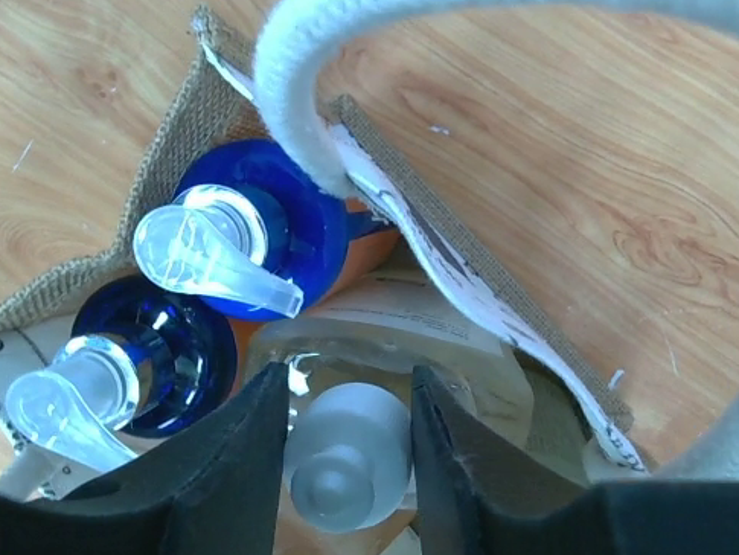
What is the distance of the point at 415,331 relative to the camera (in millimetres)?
175

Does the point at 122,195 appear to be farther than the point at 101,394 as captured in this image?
Yes

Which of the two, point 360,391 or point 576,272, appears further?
point 576,272

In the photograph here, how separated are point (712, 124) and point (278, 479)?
257mm

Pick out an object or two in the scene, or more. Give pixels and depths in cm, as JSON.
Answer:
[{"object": "white cap", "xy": [346, 452], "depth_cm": 12.2}]

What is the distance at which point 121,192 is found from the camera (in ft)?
1.09

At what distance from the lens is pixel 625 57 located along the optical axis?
0.27 m

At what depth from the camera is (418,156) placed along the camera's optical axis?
0.979 ft

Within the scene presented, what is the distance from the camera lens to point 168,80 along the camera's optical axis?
31.8cm

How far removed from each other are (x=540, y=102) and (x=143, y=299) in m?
0.20

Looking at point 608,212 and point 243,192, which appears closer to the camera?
point 243,192

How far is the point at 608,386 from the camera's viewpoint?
0.29m

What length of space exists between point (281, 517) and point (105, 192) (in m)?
0.24

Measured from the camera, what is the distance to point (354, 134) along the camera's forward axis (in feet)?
0.99

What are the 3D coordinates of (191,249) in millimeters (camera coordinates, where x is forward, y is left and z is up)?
(133, 40, 6)

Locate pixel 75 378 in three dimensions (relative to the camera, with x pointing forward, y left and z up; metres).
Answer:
(0.152, 0.076, -0.026)

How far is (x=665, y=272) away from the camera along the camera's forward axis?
283 mm

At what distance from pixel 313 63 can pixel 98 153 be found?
0.941 ft
